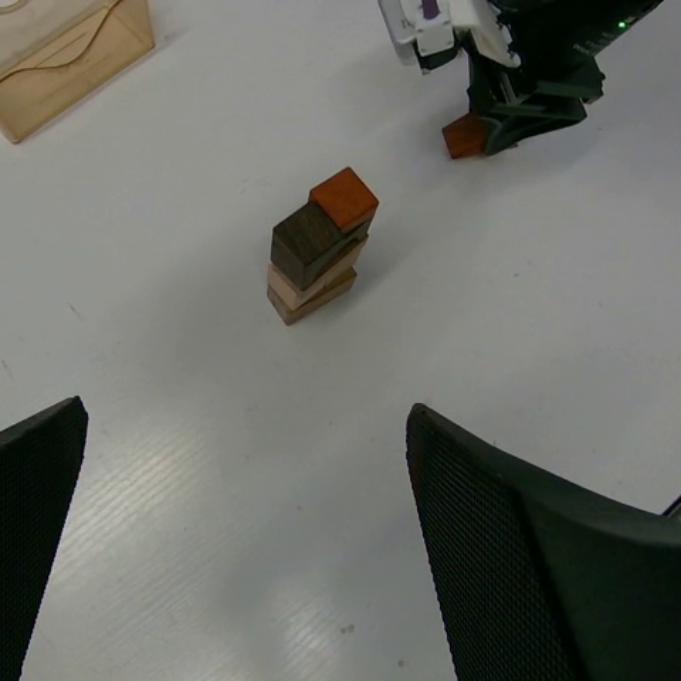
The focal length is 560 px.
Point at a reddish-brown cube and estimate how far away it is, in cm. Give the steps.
Pixel: (345, 196)
Opposite edges: (326, 179), (362, 221)
Span in pixels = √((362 − 326)² + (221 − 179)²) = 55 px
Actual span ≈ 3.3 cm
Depth = focal length × actual span / span in pixels = 560 × 3.3 / 55 = 33.6 cm
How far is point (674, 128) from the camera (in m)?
0.48
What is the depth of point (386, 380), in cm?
41.3
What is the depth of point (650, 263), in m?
0.44
